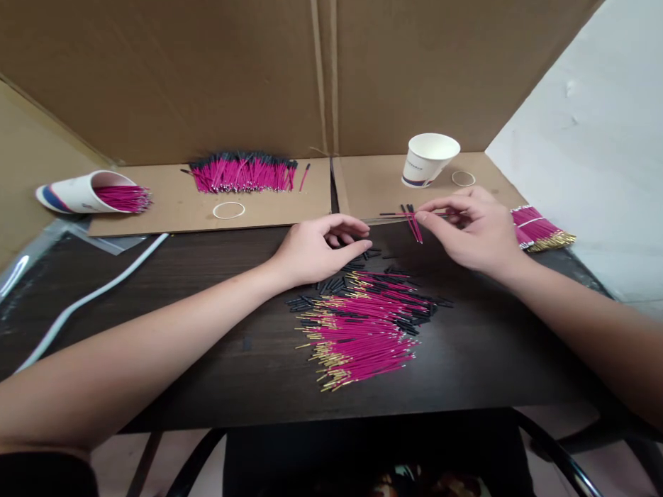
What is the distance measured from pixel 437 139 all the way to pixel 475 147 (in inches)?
6.69

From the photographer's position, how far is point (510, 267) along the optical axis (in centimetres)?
22.1

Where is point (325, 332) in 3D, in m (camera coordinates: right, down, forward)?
(-0.006, 0.129, 0.262)

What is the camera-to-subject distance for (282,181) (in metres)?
0.397

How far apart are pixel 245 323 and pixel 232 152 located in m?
0.363

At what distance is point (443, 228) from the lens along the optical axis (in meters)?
0.248

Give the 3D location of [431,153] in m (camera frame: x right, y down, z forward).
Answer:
(0.144, -0.179, 0.320)

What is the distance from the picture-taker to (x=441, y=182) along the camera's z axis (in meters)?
0.400

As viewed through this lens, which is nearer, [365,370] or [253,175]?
[365,370]

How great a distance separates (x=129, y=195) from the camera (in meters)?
0.365

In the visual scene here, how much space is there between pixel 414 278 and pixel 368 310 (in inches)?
3.45

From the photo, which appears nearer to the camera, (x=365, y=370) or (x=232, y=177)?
(x=365, y=370)

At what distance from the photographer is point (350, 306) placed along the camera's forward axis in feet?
0.908

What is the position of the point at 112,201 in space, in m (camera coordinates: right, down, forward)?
(-0.324, -0.092, 0.360)

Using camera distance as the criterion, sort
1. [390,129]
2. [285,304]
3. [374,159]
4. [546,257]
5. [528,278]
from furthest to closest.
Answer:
[374,159]
[390,129]
[546,257]
[285,304]
[528,278]

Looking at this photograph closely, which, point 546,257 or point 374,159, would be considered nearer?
point 546,257

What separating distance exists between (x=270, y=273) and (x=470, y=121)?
46.6 centimetres

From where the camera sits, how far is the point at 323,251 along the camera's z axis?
263 millimetres

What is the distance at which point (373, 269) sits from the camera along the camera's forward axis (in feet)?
1.019

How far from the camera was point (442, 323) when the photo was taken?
10.37 inches

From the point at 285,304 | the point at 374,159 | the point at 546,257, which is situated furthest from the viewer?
the point at 374,159

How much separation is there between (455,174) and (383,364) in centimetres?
42.5

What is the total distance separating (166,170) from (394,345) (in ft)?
1.708
